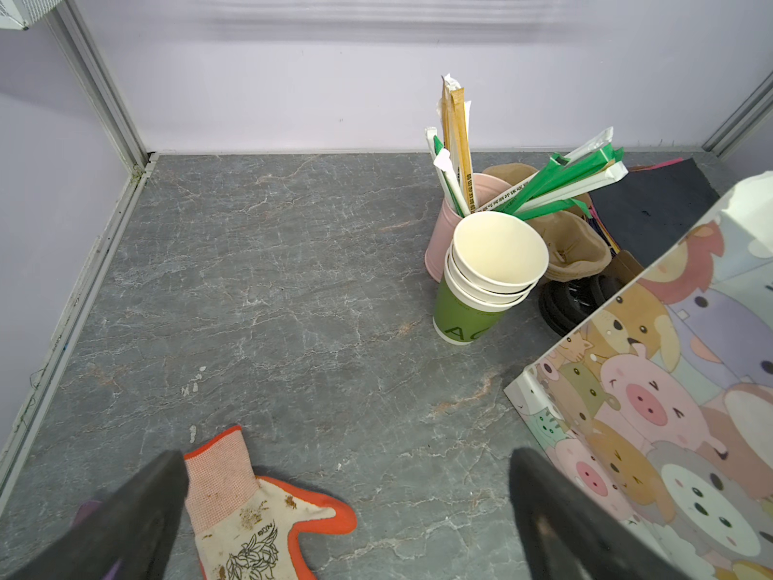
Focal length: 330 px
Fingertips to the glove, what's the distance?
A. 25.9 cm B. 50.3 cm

A

